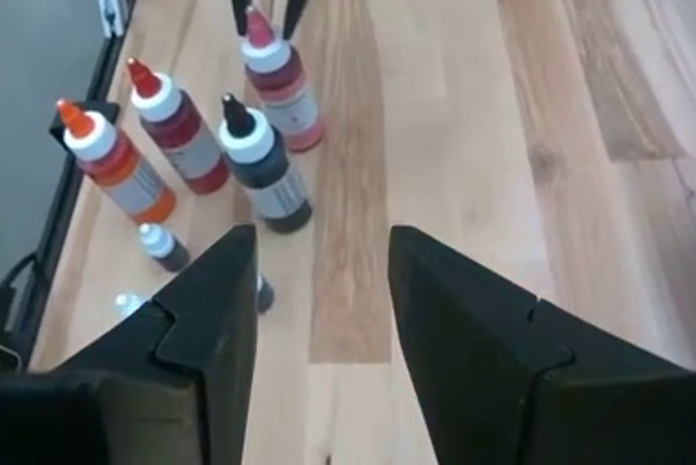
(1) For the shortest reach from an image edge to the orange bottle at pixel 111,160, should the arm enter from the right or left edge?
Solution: Left.
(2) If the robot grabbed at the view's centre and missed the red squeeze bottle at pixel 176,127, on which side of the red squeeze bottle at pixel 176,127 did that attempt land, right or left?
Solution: Right.
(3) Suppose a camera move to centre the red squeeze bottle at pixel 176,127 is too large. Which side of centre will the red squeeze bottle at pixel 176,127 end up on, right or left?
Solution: Right.
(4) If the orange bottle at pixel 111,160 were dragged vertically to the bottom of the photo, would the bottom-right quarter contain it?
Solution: No.
